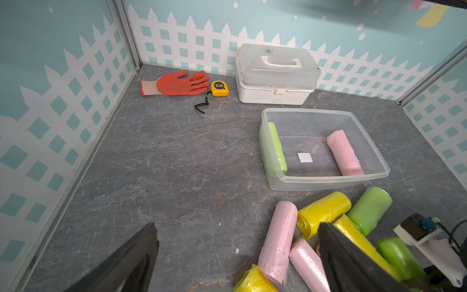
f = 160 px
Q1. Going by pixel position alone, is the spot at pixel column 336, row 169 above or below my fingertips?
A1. above

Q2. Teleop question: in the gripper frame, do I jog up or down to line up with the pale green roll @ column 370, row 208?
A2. down

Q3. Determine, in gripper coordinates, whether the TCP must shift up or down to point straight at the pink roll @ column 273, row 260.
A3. down

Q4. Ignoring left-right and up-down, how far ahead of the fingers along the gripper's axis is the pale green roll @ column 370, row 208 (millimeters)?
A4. 215 millimeters

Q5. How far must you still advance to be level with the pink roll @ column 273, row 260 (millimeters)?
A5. 106 millimeters

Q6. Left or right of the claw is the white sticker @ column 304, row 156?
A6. right

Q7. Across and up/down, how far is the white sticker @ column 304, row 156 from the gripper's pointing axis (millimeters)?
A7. 203 millimeters right / 167 millimeters down

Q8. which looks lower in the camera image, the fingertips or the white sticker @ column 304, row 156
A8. the fingertips

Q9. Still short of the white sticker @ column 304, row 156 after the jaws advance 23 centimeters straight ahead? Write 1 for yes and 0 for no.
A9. 1

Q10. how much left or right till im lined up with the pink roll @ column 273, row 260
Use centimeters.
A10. 6.6 centimeters right

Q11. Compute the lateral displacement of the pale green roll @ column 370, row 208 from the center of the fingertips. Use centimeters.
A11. 32.0 centimeters right

